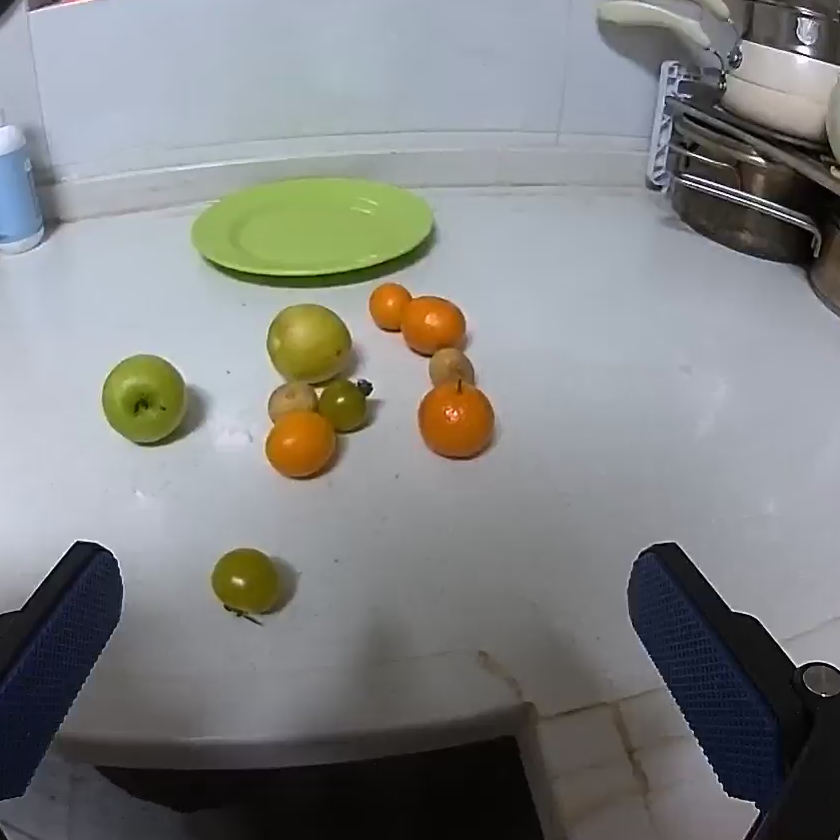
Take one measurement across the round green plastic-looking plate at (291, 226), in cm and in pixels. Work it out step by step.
Physical size: about 22.3 cm
Edge pixels: (191, 234), (432, 219)
Size in pixels = sqrt((432 - 191)^2 + (234 - 219)^2) = 241 px
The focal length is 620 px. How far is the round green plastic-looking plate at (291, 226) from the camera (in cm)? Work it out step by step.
Distance = focal length * physical size / size in pixels = 620 * 22.3 / 241 = 57.4 cm
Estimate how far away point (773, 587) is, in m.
0.249
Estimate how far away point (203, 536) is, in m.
0.289
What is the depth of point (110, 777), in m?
0.200
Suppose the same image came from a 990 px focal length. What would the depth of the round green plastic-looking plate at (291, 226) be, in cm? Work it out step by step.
Distance = focal length * physical size / size in pixels = 990 * 22.3 / 241 = 91.6 cm
